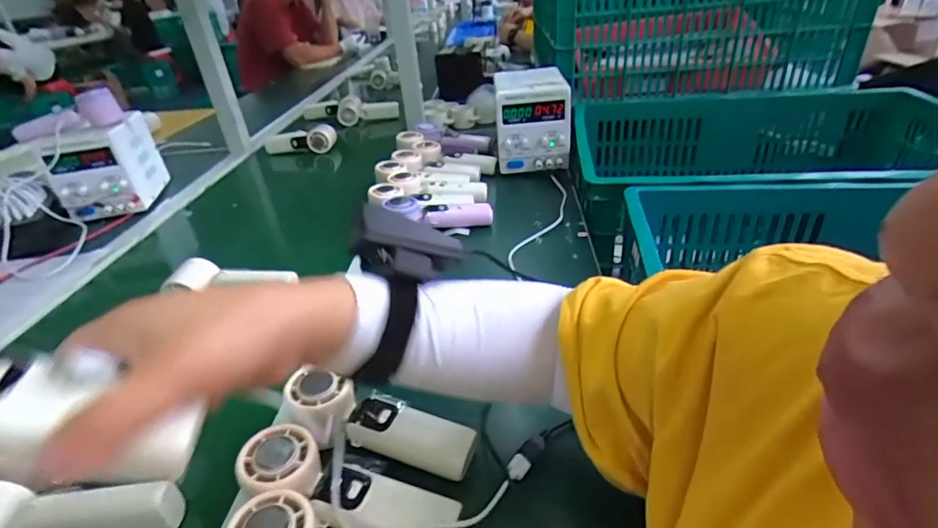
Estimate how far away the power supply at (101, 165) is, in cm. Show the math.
Edge pixels: (51, 190), (161, 156)
Real size ≈ 22.2 cm
Apparent size = √((161 - 51)² + (190 - 156)²) = 115 px
Focal length ≈ 480 px
Distance = focal length · real size / apparent size = 480 · 22.2 / 115 = 92.7 cm
